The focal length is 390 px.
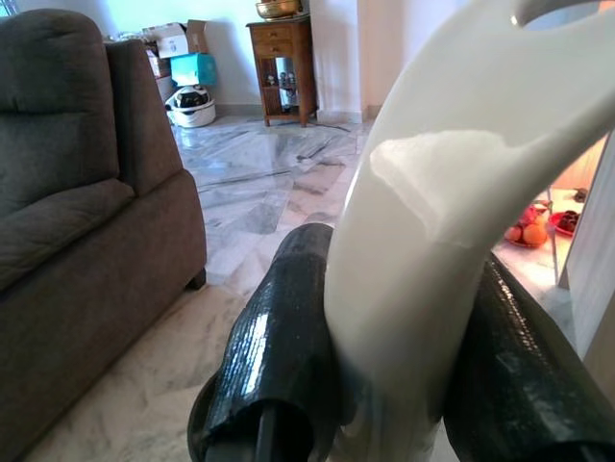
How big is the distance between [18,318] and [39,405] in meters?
0.220

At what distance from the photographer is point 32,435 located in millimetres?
901

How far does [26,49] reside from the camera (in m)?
0.872

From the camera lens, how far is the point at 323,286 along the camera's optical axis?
6.5 cm

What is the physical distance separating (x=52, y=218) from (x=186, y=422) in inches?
23.51

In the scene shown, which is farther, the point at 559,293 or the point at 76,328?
the point at 559,293

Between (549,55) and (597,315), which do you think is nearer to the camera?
(549,55)

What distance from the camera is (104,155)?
983 mm

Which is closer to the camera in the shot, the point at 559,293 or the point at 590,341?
the point at 590,341

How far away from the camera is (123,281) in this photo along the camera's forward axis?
3.385 ft

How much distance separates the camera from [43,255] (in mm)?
867

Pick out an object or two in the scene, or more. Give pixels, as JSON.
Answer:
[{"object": "white grip", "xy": [433, 250]}]

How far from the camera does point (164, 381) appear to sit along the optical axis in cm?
111.2

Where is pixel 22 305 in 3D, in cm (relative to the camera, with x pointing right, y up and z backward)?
(-61.8, -17.5, -84.6)

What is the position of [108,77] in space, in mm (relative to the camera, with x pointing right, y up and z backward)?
(-492, 364, -963)

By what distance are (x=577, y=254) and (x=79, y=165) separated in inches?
53.45

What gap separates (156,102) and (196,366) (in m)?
0.761

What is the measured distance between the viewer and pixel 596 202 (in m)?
1.010
